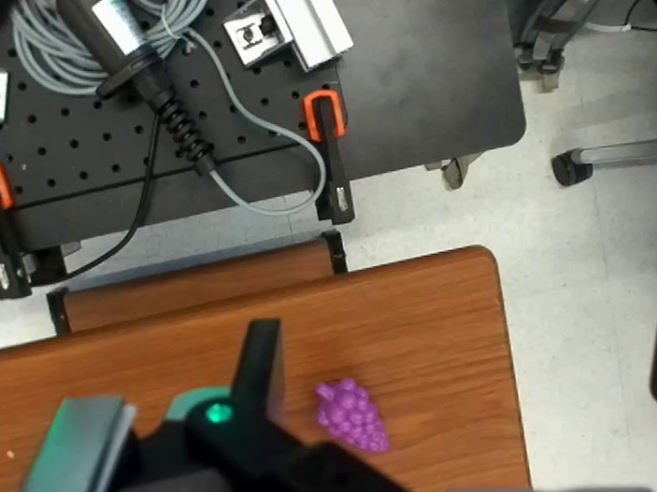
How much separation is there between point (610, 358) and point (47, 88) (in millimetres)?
1336

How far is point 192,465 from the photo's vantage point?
0.11 m

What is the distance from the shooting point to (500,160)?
1415 mm

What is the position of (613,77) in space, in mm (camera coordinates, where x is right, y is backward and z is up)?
(591, -1409, 348)

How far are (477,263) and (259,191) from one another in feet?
0.63

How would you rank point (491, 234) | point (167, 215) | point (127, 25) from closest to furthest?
1. point (127, 25)
2. point (167, 215)
3. point (491, 234)

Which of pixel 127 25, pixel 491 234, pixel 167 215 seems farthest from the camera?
pixel 491 234

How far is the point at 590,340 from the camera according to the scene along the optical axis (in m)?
1.49

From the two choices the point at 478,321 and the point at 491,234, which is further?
the point at 491,234

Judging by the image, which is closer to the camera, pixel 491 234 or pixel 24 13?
pixel 24 13

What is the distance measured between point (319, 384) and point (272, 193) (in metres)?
0.17

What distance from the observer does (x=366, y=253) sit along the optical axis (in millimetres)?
1407

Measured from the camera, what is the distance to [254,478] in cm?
9.3

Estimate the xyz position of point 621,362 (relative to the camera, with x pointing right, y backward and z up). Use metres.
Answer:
(0.656, -1.509, -0.262)

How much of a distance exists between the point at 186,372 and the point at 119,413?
17.74 inches

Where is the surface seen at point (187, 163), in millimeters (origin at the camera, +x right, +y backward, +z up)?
(-116, -573, 68)

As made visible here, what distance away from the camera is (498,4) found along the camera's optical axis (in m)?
0.57

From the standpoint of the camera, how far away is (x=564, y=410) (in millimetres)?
1509

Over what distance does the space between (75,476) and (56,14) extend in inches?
20.28

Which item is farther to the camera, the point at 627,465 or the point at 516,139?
the point at 627,465

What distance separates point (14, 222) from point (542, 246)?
1.14 m

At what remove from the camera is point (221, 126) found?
56.9 cm

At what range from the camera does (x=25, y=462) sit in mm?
539
